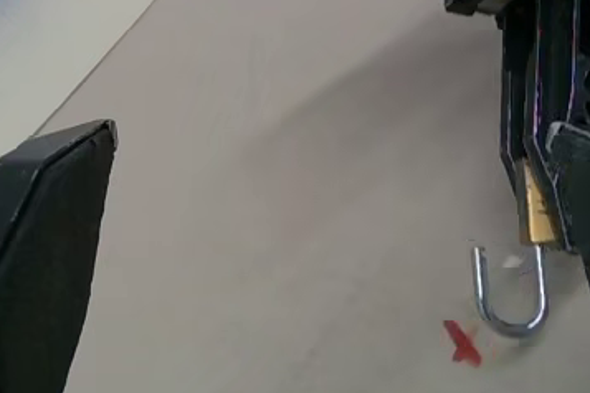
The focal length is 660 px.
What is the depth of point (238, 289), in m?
0.20
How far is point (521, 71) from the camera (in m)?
0.18
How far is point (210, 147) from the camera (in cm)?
26.3
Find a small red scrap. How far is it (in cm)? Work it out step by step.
Location: (463, 344)
Endpoints: (448, 320), (471, 366)
Apparent size = √((471 - 448)² + (366 - 320)²) = 51 px
Real size ≈ 1.3 cm
Distance from the camera = focal length × real size / apparent size = 660 × 1.3 / 51 = 16.8 cm
